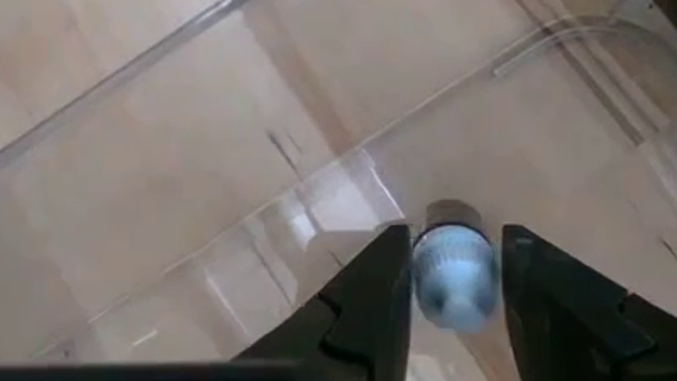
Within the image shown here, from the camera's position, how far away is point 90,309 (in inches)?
6.85

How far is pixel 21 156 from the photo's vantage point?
18.0cm

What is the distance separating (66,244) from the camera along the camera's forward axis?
176mm

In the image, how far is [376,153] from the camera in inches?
6.03

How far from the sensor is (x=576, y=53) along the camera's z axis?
0.140 metres

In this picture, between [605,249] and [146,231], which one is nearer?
[605,249]

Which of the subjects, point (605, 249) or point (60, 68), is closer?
point (605, 249)

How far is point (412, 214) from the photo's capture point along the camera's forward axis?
15.1 centimetres

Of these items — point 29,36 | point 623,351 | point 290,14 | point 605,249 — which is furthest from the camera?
point 29,36

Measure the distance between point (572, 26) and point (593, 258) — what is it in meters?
0.063

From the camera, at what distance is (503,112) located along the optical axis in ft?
0.474

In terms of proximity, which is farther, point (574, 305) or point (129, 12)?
point (129, 12)

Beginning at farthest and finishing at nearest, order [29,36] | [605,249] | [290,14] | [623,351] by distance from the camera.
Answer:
[29,36], [290,14], [605,249], [623,351]

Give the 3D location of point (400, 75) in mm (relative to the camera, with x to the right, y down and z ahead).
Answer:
(18, -32, 151)

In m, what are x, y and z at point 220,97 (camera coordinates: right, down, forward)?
(-0.034, -0.028, 0.164)

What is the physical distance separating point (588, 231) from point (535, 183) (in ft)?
0.061

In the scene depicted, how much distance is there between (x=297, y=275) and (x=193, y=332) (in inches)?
1.38

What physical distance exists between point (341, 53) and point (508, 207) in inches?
2.52

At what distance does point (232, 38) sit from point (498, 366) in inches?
4.70

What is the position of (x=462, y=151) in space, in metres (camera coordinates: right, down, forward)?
(0.034, -0.011, 0.147)

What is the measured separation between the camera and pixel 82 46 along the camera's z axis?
17.5 centimetres

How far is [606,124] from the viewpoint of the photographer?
0.138 m

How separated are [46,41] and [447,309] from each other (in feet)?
0.499
